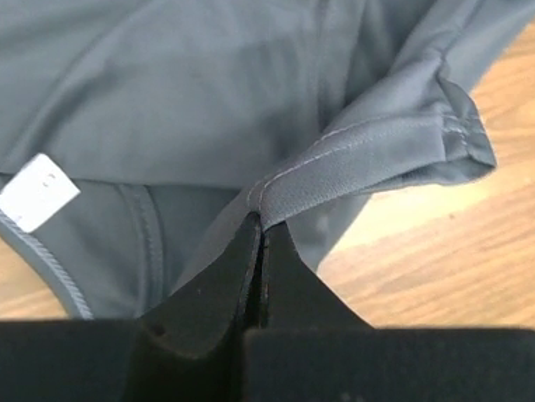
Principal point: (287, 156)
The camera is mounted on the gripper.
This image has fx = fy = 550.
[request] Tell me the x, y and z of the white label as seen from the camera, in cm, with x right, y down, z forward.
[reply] (-11.4, 1.6, 25.0)
